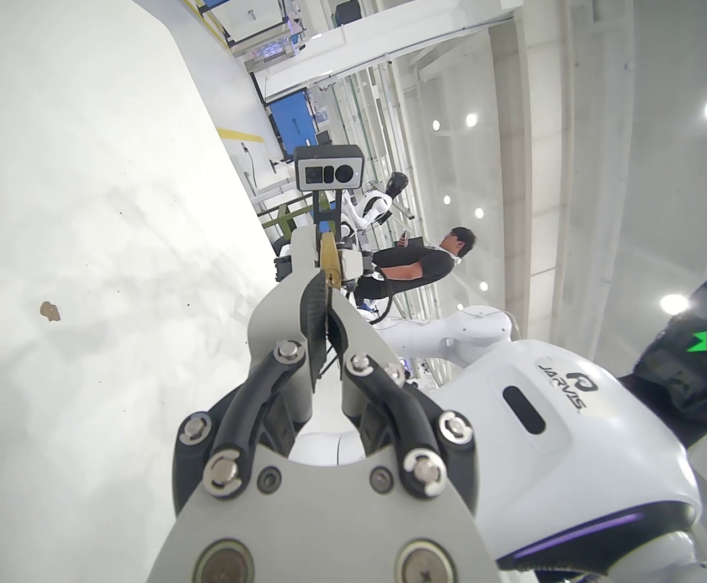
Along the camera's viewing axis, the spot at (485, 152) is four hundred seventeen centimetres out.
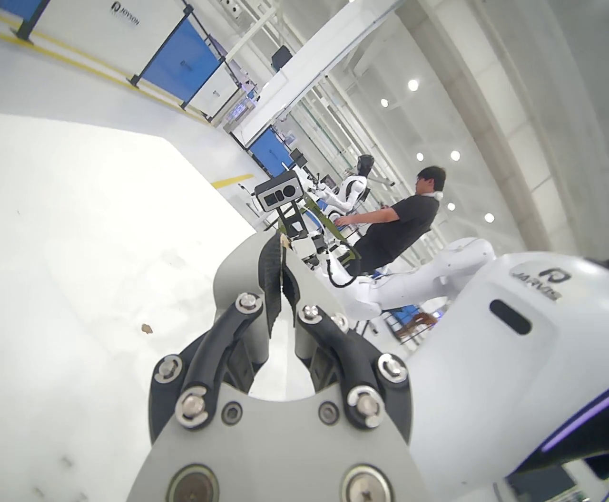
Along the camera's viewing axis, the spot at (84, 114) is one hundred fifty-seven centimetres out.
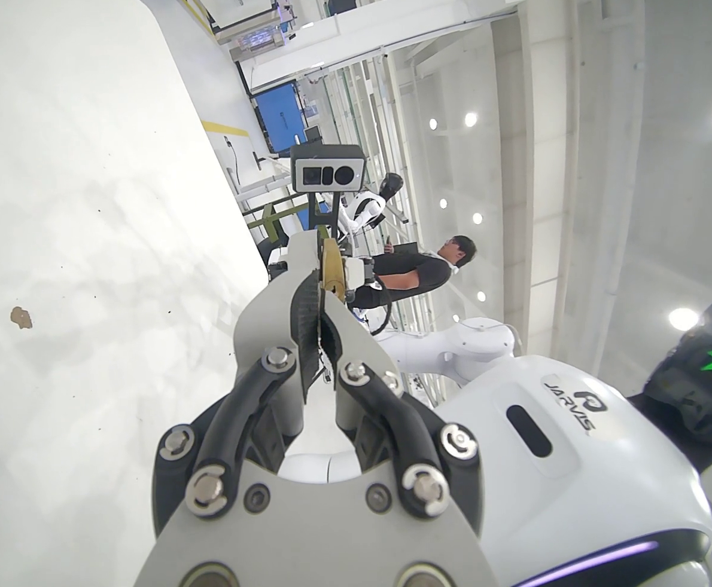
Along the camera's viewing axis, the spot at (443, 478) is six centimetres out.
